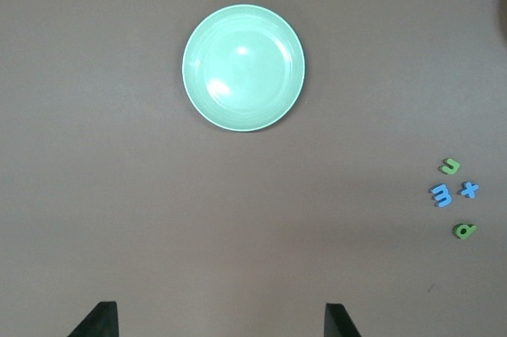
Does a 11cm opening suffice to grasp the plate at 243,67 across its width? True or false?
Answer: false
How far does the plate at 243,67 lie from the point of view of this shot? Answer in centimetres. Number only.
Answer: 58.9
